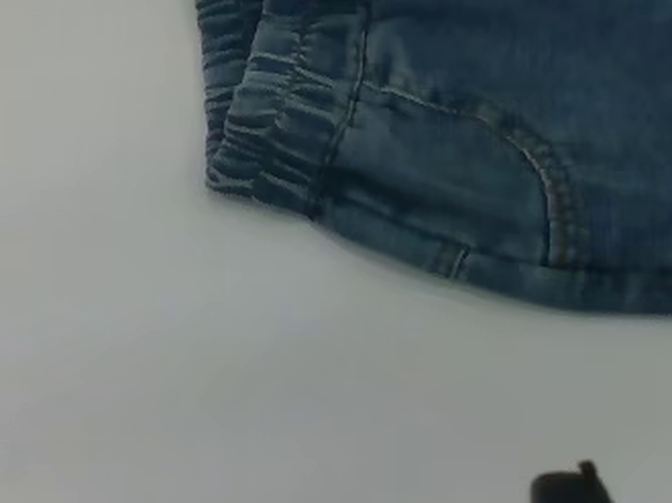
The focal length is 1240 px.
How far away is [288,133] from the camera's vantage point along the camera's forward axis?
1.478 feet

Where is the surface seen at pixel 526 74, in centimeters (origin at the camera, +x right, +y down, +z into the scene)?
(6.9, -6.5, 45.1)

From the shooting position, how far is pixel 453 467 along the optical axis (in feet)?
1.366

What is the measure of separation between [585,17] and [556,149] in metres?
0.053

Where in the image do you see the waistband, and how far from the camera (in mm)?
(288, 39), 457 mm

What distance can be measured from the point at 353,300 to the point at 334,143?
57 millimetres

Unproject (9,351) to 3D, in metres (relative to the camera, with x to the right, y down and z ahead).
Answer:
(-0.114, 0.035, 0.450)

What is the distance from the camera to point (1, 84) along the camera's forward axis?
0.487 m

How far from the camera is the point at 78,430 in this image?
43.4 cm

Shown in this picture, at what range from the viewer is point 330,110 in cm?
45.0

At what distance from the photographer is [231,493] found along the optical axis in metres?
0.418

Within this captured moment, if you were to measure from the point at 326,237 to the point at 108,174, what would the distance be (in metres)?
0.086

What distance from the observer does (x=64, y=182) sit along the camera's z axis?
47.5 centimetres

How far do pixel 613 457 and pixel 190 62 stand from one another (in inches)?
8.58

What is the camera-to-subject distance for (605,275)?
0.432 meters
